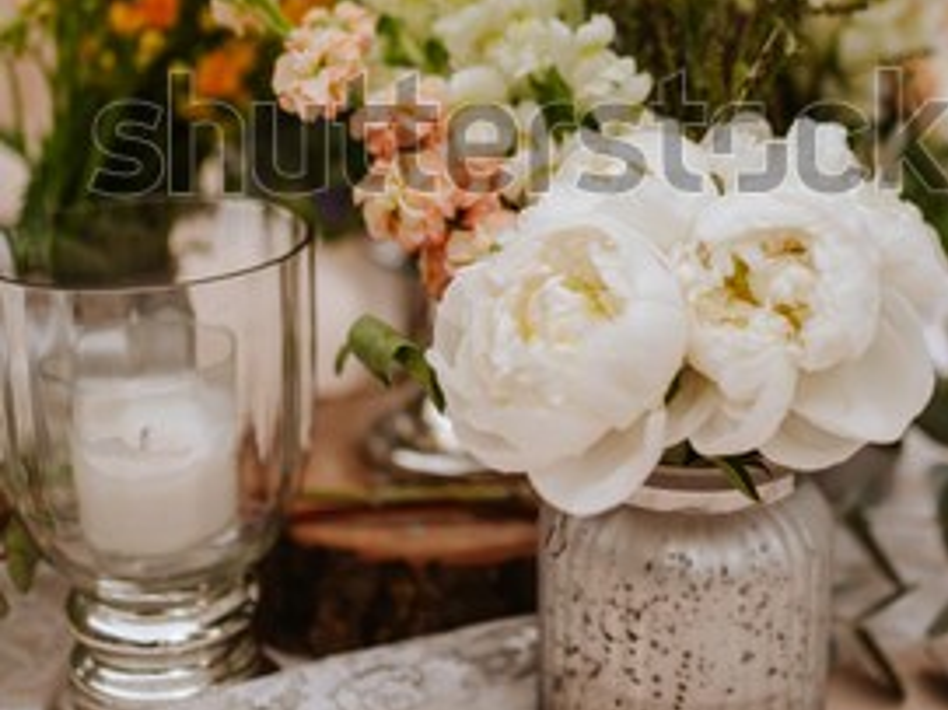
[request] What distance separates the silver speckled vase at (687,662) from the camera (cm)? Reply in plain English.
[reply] The silver speckled vase at (687,662) lies at roughly 74.8 centimeters from the camera.
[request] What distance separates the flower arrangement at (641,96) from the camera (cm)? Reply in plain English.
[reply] The flower arrangement at (641,96) lies at roughly 78.6 centimeters from the camera.
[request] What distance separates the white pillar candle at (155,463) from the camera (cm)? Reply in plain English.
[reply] The white pillar candle at (155,463) lies at roughly 80.2 centimeters from the camera.
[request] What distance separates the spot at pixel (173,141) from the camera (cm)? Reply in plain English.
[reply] The spot at pixel (173,141) lies at roughly 92.8 centimeters from the camera.
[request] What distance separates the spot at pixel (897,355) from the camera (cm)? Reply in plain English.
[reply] The spot at pixel (897,355) lies at roughly 71.6 centimeters from the camera.
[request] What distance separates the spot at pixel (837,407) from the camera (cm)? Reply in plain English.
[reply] The spot at pixel (837,407) lies at roughly 70.8 centimeters from the camera.
